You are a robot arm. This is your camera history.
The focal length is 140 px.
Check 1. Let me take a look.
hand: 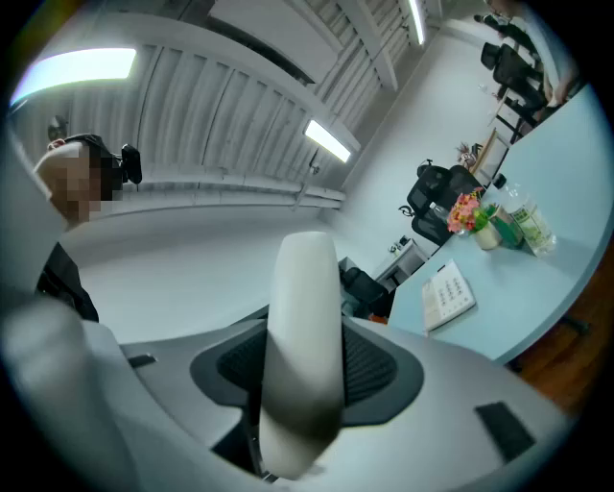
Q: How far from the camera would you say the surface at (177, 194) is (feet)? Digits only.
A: 3.5
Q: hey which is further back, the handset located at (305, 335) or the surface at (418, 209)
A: surface at (418, 209)
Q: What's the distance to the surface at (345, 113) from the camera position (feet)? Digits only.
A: 7.4
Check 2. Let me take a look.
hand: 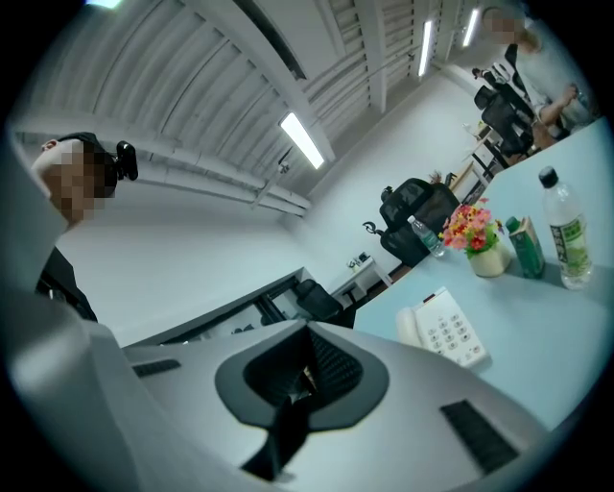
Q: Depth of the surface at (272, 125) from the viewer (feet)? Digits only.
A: 5.8
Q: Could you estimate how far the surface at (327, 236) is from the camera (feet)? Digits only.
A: 10.9
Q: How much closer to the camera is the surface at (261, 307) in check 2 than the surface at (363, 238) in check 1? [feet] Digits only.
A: 5.0
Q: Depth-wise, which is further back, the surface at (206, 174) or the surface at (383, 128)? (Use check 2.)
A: surface at (383, 128)
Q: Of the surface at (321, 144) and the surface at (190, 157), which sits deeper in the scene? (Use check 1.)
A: surface at (321, 144)
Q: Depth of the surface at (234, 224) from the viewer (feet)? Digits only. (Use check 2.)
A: 7.0
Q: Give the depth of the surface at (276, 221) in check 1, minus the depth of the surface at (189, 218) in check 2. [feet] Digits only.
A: 3.8
